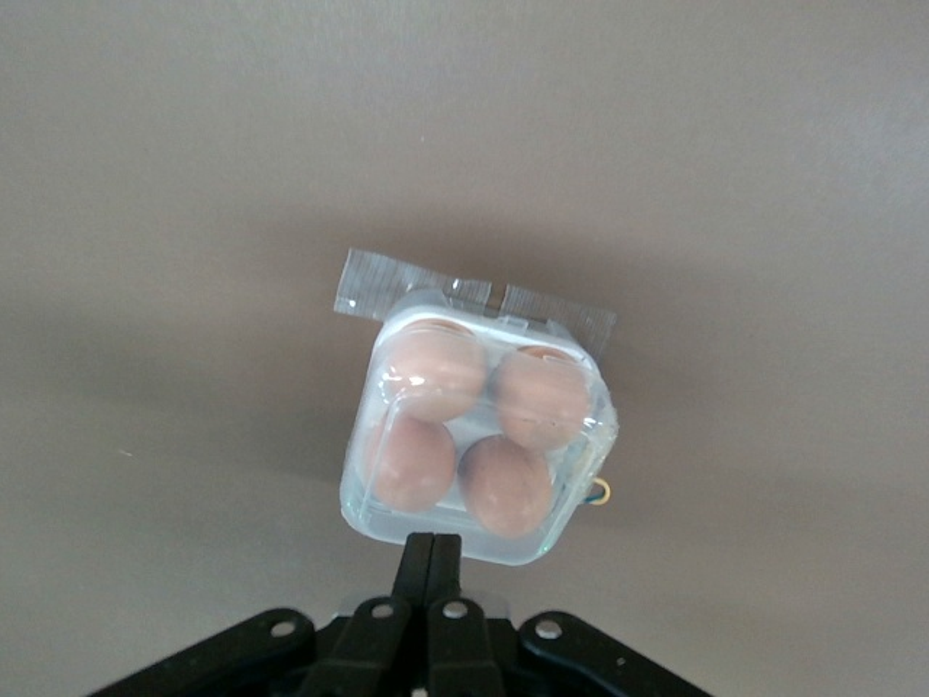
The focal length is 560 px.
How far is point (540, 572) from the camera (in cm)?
34.1
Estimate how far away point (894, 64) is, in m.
0.240
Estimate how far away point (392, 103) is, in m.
0.230
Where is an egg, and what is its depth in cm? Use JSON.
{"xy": [504, 479], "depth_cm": 25.8}
